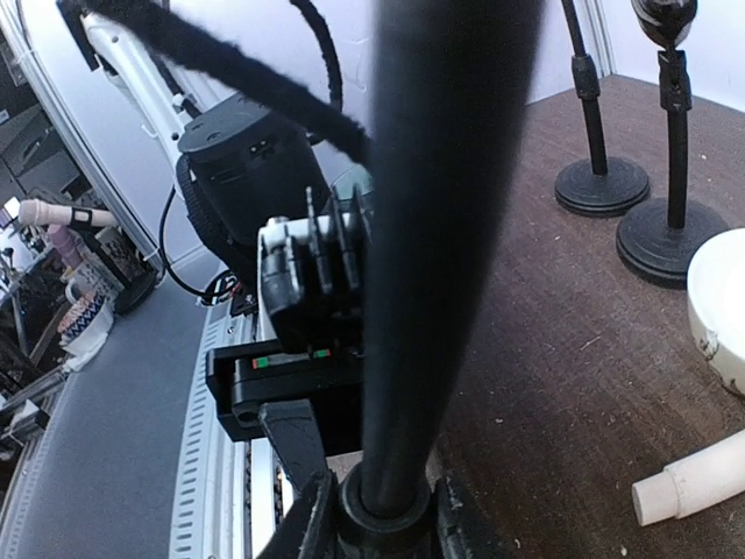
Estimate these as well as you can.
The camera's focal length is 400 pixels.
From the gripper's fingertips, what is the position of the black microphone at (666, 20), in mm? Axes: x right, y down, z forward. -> (169, -206, 63)
